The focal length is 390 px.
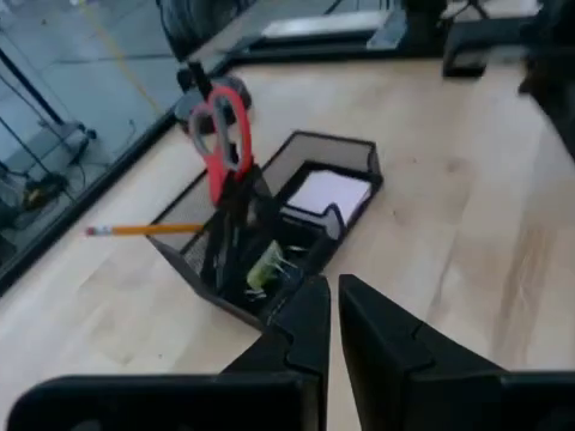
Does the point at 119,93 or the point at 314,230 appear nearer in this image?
the point at 314,230

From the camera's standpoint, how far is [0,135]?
2.628 m

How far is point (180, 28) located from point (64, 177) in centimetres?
246.5

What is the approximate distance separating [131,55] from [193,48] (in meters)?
4.045

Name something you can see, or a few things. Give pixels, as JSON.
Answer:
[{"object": "orange pencil", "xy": [147, 228]}]

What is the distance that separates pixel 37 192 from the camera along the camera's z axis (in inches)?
96.62

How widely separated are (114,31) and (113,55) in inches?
29.94

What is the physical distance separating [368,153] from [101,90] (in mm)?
3680

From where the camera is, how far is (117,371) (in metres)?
0.358

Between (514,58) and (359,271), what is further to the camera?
(359,271)

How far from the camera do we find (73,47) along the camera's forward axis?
12.936 ft

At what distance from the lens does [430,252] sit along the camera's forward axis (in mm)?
341

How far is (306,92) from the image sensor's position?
23.79 inches

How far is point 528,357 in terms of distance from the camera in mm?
260

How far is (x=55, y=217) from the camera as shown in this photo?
0.550 metres

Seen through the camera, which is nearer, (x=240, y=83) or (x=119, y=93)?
(x=240, y=83)

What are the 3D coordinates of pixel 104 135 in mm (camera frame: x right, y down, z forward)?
(-1301, -568, 2782)

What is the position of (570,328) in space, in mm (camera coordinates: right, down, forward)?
(197, 79, 263)
